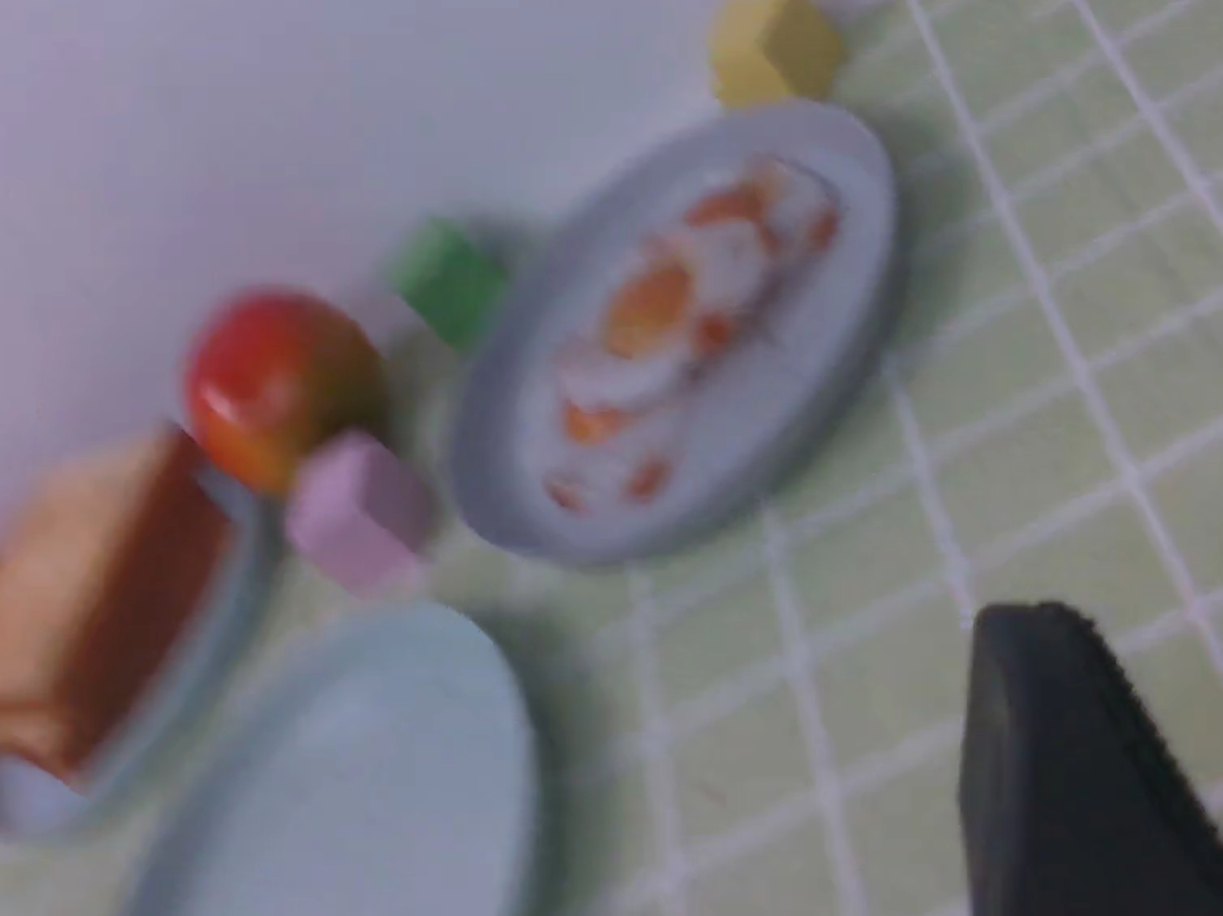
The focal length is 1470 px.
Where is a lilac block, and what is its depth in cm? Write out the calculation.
Pixel: (357, 524)
Endpoints: (301, 465), (418, 563)
Size in pixels = sqrt((418 - 301)**2 + (563 - 465)**2) = 153 px
Actual size ~ 5.8 cm
Depth = focal length * actual size / size in pixels = 1470 * 5.8 / 153 = 55.7 cm
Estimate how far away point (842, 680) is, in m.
0.365
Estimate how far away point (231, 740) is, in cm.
50.9
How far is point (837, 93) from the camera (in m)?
0.538
